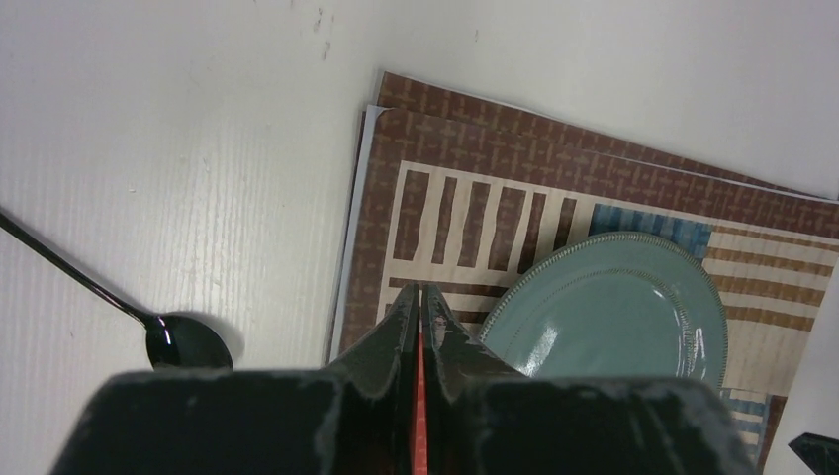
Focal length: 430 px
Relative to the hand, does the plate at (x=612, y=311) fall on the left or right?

right

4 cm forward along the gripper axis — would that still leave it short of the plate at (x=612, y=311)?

yes

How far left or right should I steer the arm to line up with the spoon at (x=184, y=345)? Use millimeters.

left 131 mm

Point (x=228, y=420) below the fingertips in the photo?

yes

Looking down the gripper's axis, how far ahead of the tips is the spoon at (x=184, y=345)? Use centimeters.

approximately 2.4 cm

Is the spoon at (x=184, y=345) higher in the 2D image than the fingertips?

no

